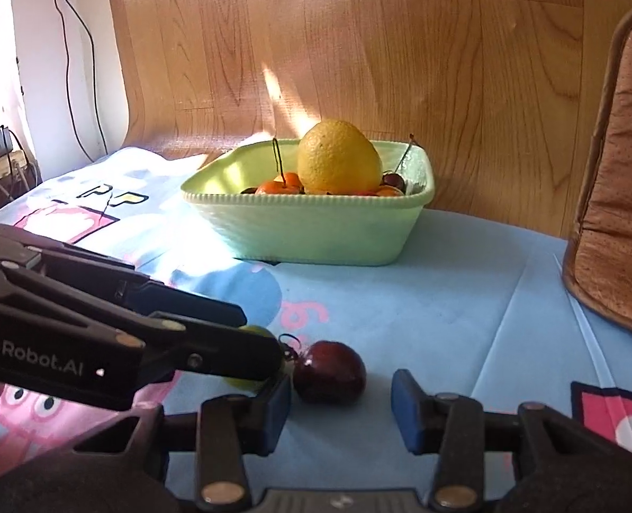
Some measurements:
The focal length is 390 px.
<question>For this image, determine the depth of the dark red fruit seen at (330,371). A rough figure will do.</question>
<answer>15 cm</answer>
<question>Depth estimate for the surface at (437,191), please. A rough figure will do.</question>
<answer>37 cm</answer>
<question>42 cm — is the surface at (37,173) closer than that to the camera?</question>
<answer>No</answer>
<question>In the actual world, the surface at (474,259) is how far from the dark red fruit seen at (330,371)? A rough figure will do.</question>
<answer>16 cm</answer>
<question>Distance from the surface at (604,349) to the surface at (37,173)? A rough figure will do.</question>
<answer>88 cm</answer>
<question>I need to know: is the surface at (250,131) nearer the camera than the surface at (589,144) is?</question>
<answer>No</answer>
<question>For this image, determine the depth of the surface at (604,349). A rough figure will do.</question>
<answer>17 cm</answer>
<question>How much distance separates the camera from the surface at (474,259)? A rough figure will do.</question>
<answer>26 cm</answer>
